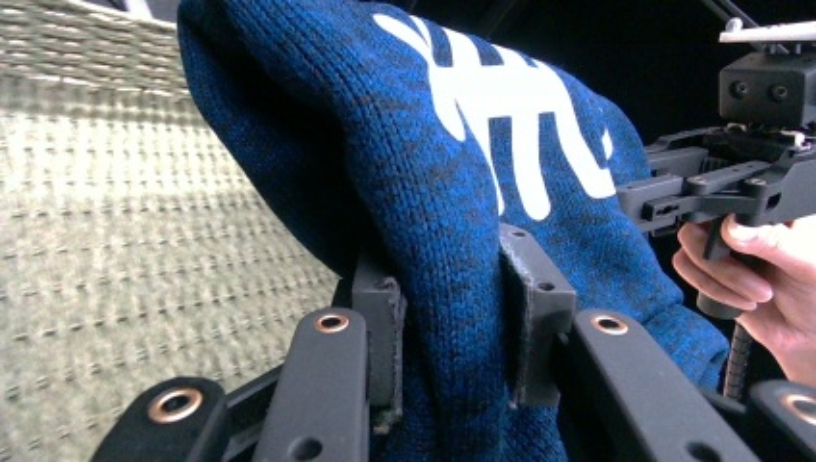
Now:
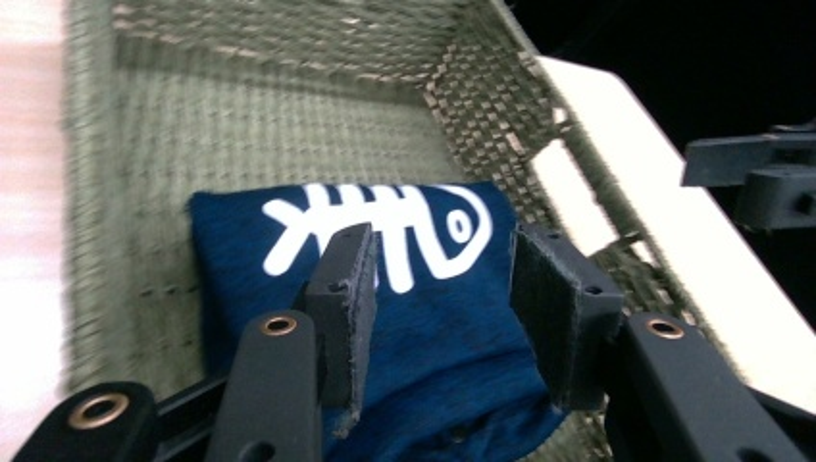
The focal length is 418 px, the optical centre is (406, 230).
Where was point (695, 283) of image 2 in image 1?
hidden
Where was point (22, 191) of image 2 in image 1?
out of view
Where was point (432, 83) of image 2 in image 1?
hidden
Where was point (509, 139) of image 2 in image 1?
hidden
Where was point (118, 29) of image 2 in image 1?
out of view
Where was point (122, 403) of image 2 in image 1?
on the gripper
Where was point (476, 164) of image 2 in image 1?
hidden
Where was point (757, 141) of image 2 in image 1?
moved
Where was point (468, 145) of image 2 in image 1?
hidden
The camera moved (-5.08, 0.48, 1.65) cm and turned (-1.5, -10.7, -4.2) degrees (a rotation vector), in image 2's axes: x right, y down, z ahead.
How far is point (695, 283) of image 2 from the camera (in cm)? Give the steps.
In image 1: hidden, so can't triangulate
Depth by eye ≈ 47.4 cm
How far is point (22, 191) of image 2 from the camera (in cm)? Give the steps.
In image 1: out of view, so can't triangulate
Depth by eye ≈ 20.8 cm
